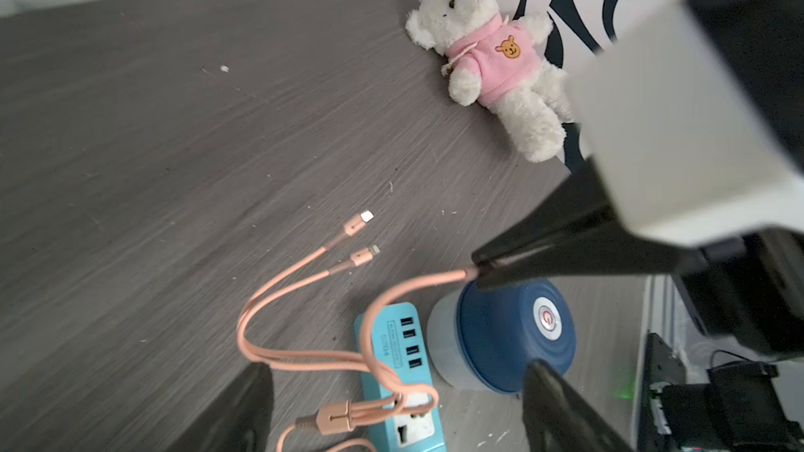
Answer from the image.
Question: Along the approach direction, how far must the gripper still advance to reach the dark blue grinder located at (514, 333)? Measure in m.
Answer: approx. 0.116 meters

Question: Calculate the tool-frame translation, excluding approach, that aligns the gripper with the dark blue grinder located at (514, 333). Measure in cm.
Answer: right 8.9 centimeters, down 11.4 centimeters

